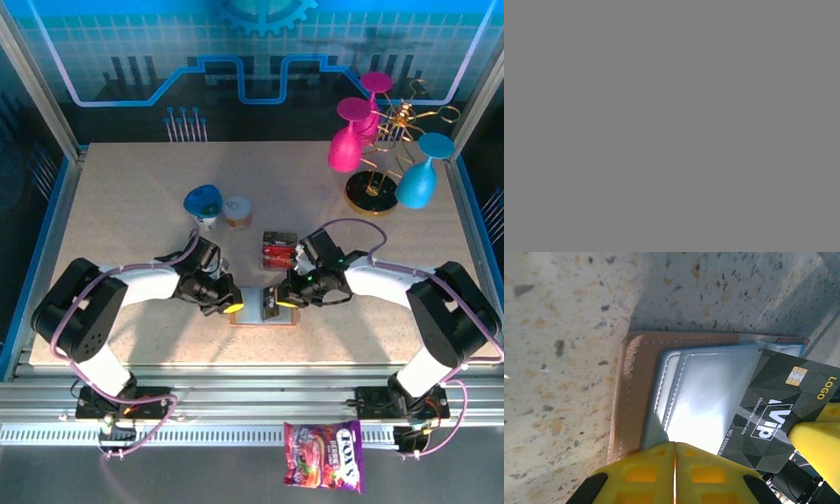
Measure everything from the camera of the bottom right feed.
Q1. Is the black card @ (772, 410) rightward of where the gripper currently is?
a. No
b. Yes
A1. b

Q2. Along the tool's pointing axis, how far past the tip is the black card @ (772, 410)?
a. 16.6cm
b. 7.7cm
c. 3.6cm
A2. c

